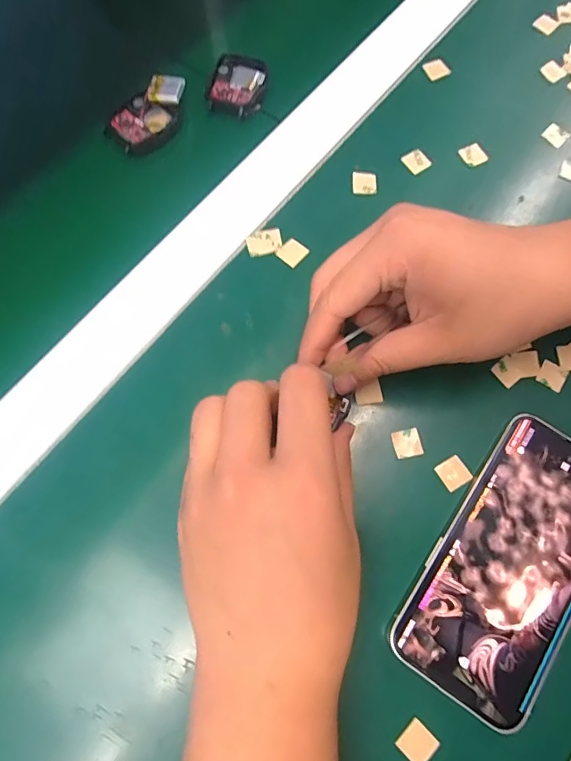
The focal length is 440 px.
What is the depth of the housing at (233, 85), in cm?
30.9
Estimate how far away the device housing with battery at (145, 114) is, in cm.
29.5
